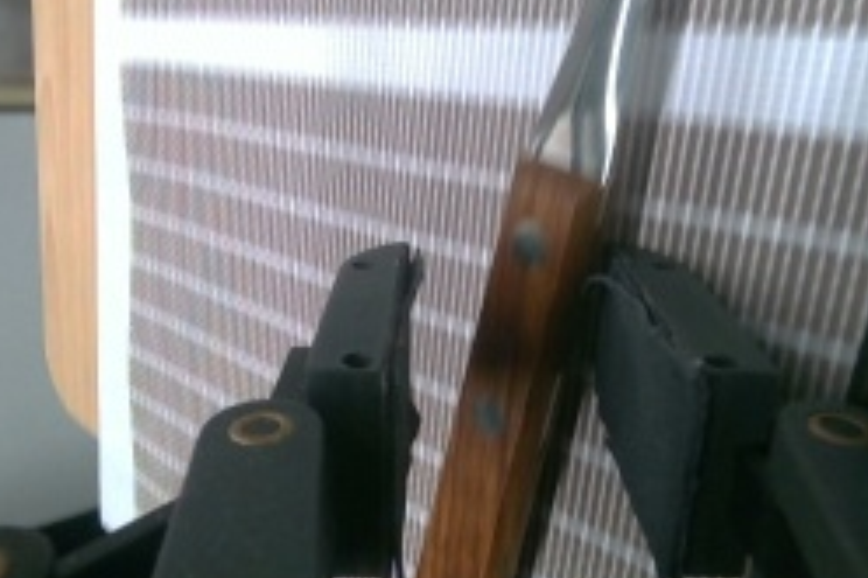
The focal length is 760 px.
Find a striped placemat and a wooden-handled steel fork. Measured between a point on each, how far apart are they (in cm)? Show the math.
Striped placemat: pixel (267, 110), depth ≈ 15.5 cm
Wooden-handled steel fork: pixel (512, 411), depth ≈ 9.7 cm
Offset in the image plane ≈ 6.7 cm
Depth offset = 15.5 - 9.7 = 5.8 cm
Total distance = √(offset in the image plane² + depth offset²) = √(6.7² + 5.8²) = 8.9 cm
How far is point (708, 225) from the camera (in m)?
0.097
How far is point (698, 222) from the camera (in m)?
0.098
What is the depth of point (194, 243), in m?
0.181
